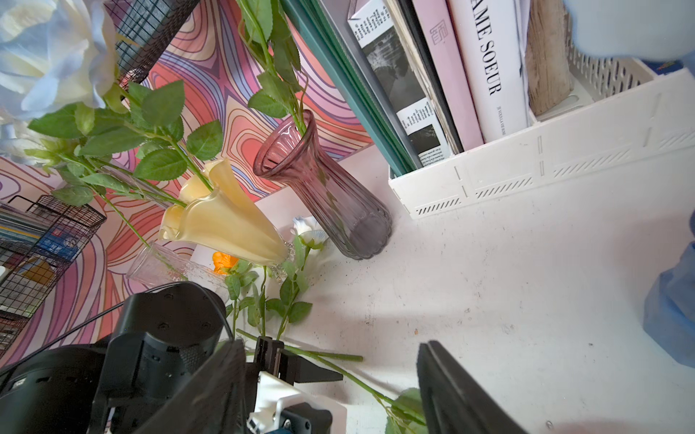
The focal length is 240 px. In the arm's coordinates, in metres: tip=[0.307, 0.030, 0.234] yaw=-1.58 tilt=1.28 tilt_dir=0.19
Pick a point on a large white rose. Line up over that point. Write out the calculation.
Large white rose: pixel (56, 35)
Spot straight below the gripper: (465, 419)
Error right in the image: about -0.091 m
Error up in the image: about 0.129 m
Image right, in the arm's axes = (cos(yaw), sin(yaw)) = (cos(-1.58), sin(-1.58)) = (-0.009, -1.000)
Image up, in the arm's axes = (-sin(yaw), cos(yaw)) = (1.000, -0.009)
Move = error right * image right + error up * image up = -0.091 * (-0.009, -1.000) + 0.129 * (1.000, -0.009) = (0.130, 0.090) m
New position = tip + move = (0.307, 0.030) + (0.130, 0.090) = (0.437, 0.120) m
Distance to move = sqrt(0.130^2 + 0.090^2) = 0.158 m
Lined up before moving (within 0.02 m)? 0.158 >= 0.02, so no
